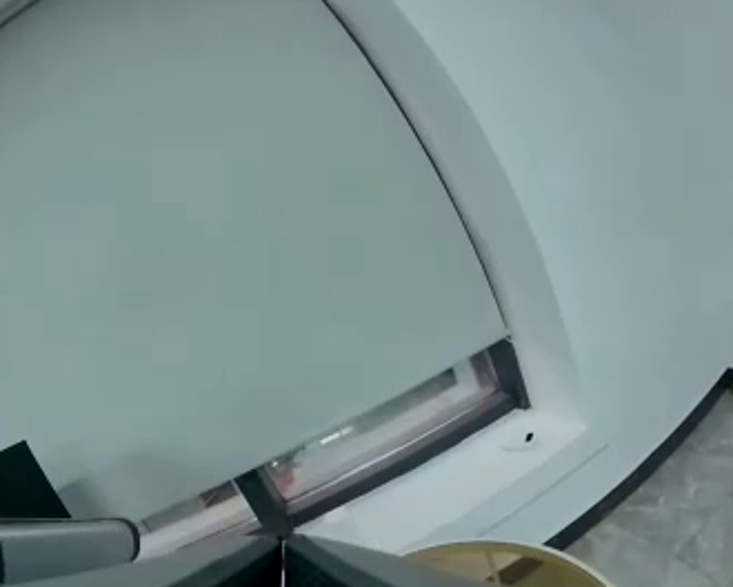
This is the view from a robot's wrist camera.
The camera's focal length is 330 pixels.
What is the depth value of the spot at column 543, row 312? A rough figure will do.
90 cm.
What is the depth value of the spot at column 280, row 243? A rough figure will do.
87 cm.
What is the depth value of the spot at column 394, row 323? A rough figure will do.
92 cm.
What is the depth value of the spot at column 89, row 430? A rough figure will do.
68 cm.
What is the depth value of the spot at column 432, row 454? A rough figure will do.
102 cm.
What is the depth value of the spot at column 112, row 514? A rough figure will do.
66 cm.
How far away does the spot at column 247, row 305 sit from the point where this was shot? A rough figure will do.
83 cm.
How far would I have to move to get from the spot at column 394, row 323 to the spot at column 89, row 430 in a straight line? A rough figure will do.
90 cm.
